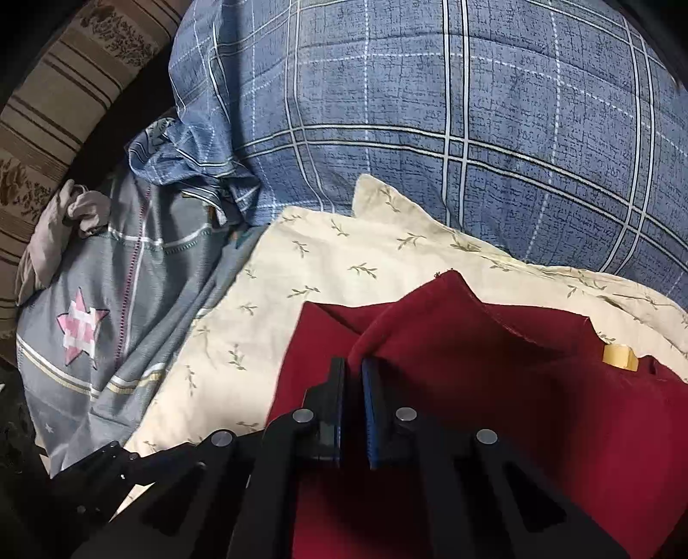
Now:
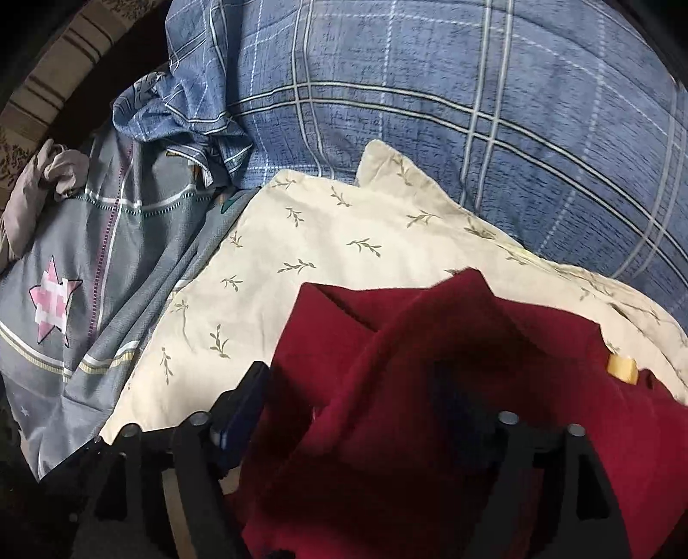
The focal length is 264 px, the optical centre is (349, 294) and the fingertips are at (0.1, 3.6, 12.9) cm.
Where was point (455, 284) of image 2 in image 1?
[434, 286]
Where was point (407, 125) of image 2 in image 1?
[390, 157]
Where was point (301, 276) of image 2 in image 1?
[307, 299]
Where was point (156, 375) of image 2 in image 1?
[181, 389]
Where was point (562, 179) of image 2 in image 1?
[534, 185]
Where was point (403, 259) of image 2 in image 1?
[396, 278]
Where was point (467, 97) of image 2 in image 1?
[439, 124]
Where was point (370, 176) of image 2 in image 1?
[363, 207]
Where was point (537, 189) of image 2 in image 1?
[512, 199]
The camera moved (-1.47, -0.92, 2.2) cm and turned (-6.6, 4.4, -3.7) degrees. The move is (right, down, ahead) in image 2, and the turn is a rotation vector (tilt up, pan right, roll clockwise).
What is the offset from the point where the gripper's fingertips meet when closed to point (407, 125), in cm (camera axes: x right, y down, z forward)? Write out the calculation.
Same point in image 1: (390, 157)
Lens distortion: too large to triangulate
Estimated depth ≈ 15.6 cm
Right of the camera ≈ 4.1 cm
Down from the camera ≈ -12.0 cm
Offset = (right, down, depth) − fingertips = (4.1, -12.0, 15.6) − (0.1, 3.6, 12.9) = (4.0, -15.6, 2.7) cm
Would the fingertips close on that exact spot? no
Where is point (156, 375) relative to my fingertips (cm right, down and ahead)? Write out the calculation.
Same point in image 1: (181, 389)
Lens distortion: noticeable, but triangulation still works here
Without the rotation = (181, 389) rotated by (6.6, -4.4, 3.7) degrees = (152, 348)
Shift in y = 348 − 375 = -27 px
Pixels from centre = 348 − 294 = 54 px
Depth = (focal length × move down − pixels from centre × move ahead) ÷ shift = (264 × (-0.92) − 54 × 2.2) ÷ (-27) = (-242.88 − 118.8) ÷ (-27) = -361.68 ÷ (-27) = 13.4 cm
Right of the camera ≈ -12.7 cm
Down from the camera ≈ 5.3 cm
Offset = (right, down, depth) − fingertips = (-12.7, 5.3, 13.4) − (0.1, 3.6, 12.9) = (-12.8, 1.7, 0.5) cm
Would the fingertips close on that exact spot? no
